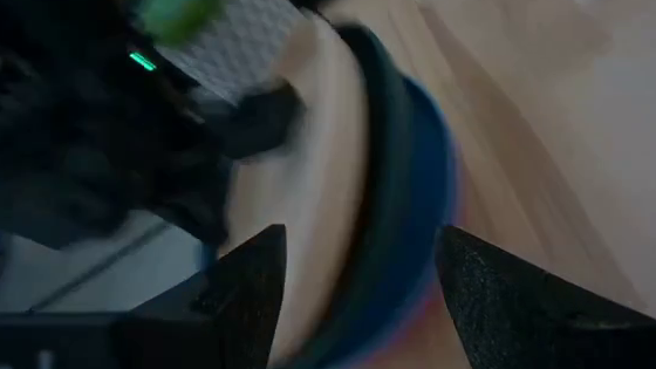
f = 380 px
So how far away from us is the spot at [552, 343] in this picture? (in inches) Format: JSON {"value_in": 2.4}
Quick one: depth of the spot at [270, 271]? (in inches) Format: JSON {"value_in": 3.3}
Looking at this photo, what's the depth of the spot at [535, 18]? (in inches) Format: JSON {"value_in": 10.2}
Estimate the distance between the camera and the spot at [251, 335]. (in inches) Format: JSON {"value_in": 2.9}
